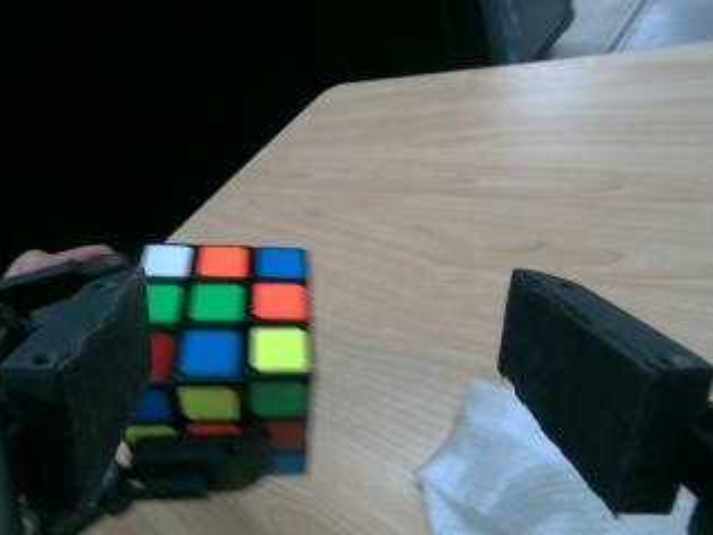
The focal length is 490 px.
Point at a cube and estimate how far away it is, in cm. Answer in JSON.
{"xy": [221, 335], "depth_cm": 13.9}
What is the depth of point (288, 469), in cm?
15.6
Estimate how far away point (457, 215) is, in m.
0.36
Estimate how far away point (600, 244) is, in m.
0.29
